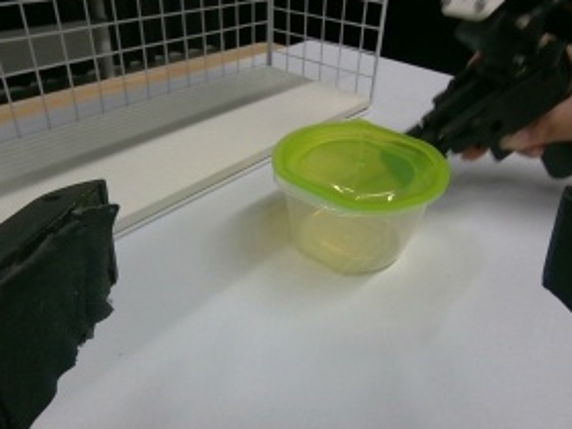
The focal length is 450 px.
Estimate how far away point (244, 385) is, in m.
0.206
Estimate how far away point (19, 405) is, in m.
0.062
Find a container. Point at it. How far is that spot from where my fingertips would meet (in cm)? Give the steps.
Where the fingertips would meet: pixel (325, 213), depth: about 11.4 cm
Container: pixel (360, 168), depth: about 27.8 cm
Forward = object depth - fingertip depth = 27.8 - 11.4 = 16.4 cm
Right of the fingertips: about 3.6 cm
Down from the fingertips: about -1.7 cm
Straight-line distance = sqrt(forward^2 + right^2 + down^2) = sqrt(16.4^2 + 3.6^2 + (-1.7)^2) = 16.9 cm
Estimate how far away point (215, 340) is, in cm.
22.7
